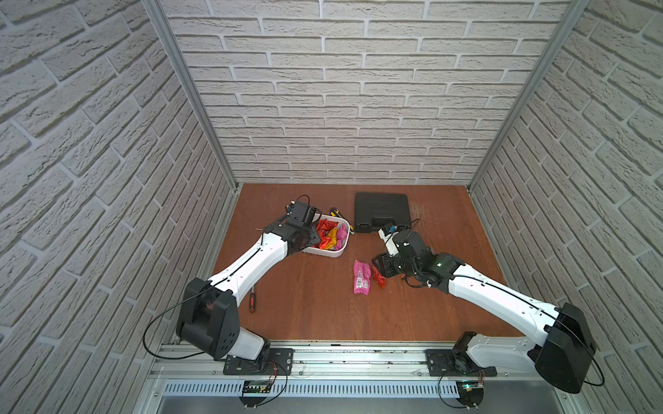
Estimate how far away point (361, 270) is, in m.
0.91
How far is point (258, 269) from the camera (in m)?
0.51
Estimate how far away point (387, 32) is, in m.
0.76
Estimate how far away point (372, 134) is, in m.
1.05
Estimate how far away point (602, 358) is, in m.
0.65
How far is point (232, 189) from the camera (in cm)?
126.4
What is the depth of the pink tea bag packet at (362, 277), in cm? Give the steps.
Real size ≈ 11.8 cm
Endpoints: (362, 260), (362, 294)
Size in the image = 294 − 260 = 34 px
Focal length ≈ 250 px
Distance = focal length × real size ÷ size in the image = 250 × 11.8 ÷ 34 = 86.8 cm
